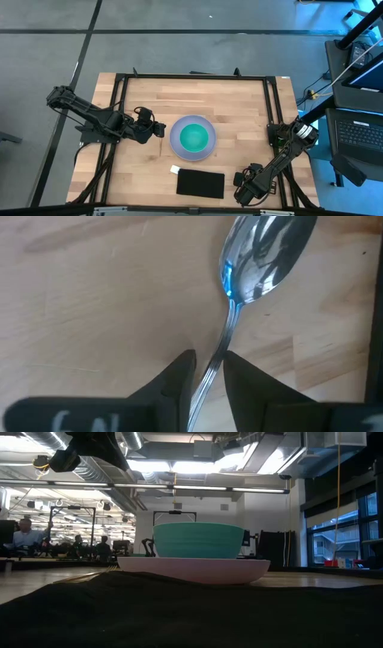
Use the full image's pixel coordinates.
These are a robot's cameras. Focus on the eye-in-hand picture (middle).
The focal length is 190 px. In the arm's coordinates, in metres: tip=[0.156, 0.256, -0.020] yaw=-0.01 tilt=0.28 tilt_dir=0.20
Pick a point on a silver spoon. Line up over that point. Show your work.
Silver spoon: at (263, 252)
Where the gripper would land: (209, 357)
Gap right in the picture ≈ 0.022 m
Gap up in the picture ≈ 0.055 m
Picture right, in the arm's axes = (cos(yaw), sin(yaw)) = (cos(-0.01), sin(-0.01)) = (1.000, -0.010)
Picture up, in the arm's axes = (-sin(yaw), cos(yaw)) = (0.010, 1.000)
Move = gap right × picture right + gap up × picture up = 0.022 × (1.000, -0.010) + 0.055 × (0.010, 1.000) = (0.023, 0.055) m
Goal = tip + move = (0.156, 0.256) + (0.023, 0.055) = (0.179, 0.311) m
Length of the move = √(0.023² + 0.055²) = 0.060 m
Lined up to begin with (within 0.02 m)? 0.060 ≥ 0.02, so no
